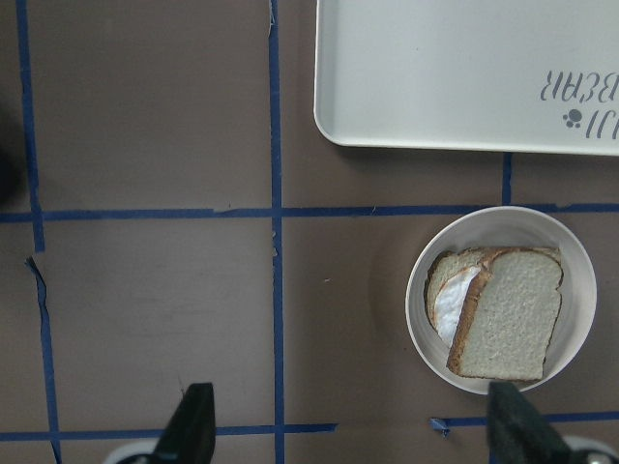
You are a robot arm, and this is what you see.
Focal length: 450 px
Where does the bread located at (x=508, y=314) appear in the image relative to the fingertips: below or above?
above

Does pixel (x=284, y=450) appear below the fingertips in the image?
yes

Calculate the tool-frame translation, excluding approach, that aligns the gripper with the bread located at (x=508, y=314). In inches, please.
7.2 right; 2.2 down

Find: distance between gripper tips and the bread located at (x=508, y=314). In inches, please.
13.6

